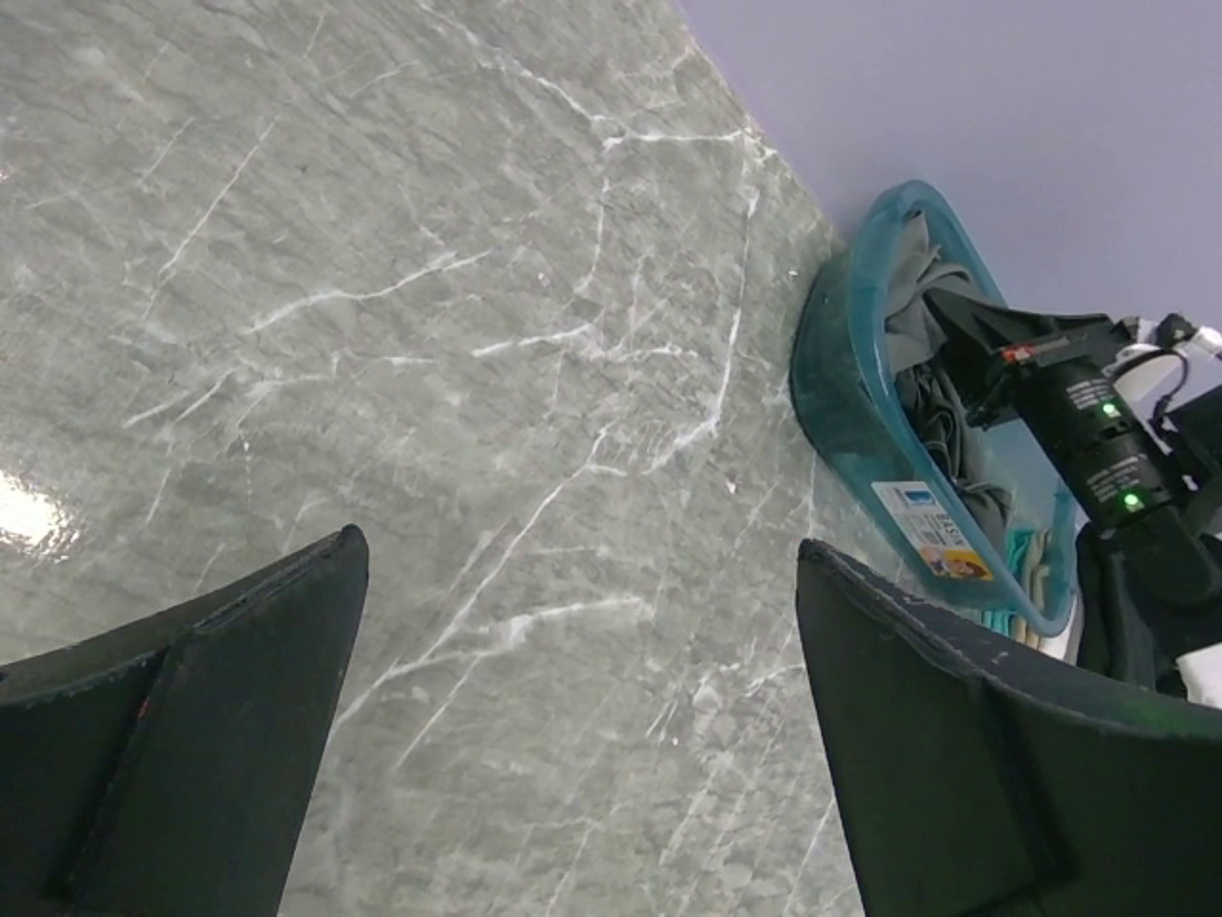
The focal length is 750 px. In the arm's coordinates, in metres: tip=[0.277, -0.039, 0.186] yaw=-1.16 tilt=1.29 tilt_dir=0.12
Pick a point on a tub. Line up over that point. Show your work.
Tub: pixel (839, 404)
Spot straight below the gripper: (255, 607)
Error right in the image ≈ 0.341 m
Error up in the image ≈ 0.159 m
Image right, in the arm's axes = (cos(yaw), sin(yaw)) = (cos(-1.16), sin(-1.16)) = (0.399, -0.917)
Image up, in the arm's axes = (-sin(yaw), cos(yaw)) = (0.917, 0.399)
Move = error right * image right + error up * image up = 0.341 * (0.399, -0.917) + 0.159 * (0.917, 0.399) = (0.282, -0.249) m
Target = tip + move = (0.277, -0.039) + (0.282, -0.249) = (0.559, -0.288) m
Length of the move = sqrt(0.282^2 + (-0.249)^2) = 0.376 m
Lined up before the move (within 0.02 m)? 0.376 >= 0.02, so no
